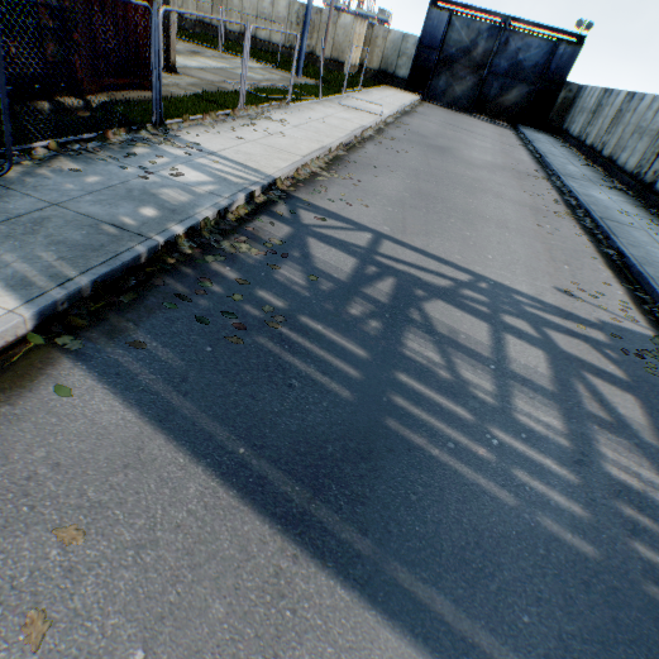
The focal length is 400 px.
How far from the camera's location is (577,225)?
10.9 m

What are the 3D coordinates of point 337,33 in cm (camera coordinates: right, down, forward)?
(56, -2125, 2854)

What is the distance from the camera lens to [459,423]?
3.92m

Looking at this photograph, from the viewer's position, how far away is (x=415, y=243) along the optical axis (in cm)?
732

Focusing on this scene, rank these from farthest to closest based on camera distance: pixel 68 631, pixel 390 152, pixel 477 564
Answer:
1. pixel 390 152
2. pixel 477 564
3. pixel 68 631

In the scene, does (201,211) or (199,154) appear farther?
(199,154)

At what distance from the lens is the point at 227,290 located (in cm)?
483

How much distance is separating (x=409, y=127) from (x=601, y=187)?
838cm

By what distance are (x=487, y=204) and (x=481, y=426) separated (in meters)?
8.38

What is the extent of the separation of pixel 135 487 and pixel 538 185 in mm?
15695

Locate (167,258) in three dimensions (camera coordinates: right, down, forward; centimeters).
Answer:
(-202, -89, 506)

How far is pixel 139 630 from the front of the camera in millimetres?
2177

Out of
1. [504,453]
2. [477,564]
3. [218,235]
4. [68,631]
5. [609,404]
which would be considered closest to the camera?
[68,631]

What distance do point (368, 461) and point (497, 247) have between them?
6328mm

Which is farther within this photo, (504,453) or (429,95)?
(429,95)

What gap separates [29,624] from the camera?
210 cm

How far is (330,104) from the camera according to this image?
1720 centimetres

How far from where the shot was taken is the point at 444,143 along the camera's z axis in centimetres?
1692

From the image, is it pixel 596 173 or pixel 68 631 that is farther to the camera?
pixel 596 173

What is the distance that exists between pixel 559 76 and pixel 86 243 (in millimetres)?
35585

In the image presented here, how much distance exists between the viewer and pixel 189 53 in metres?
20.1

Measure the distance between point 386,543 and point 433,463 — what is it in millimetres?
870

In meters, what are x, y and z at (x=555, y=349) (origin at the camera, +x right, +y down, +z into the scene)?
(3.05, 0.26, 5.43)
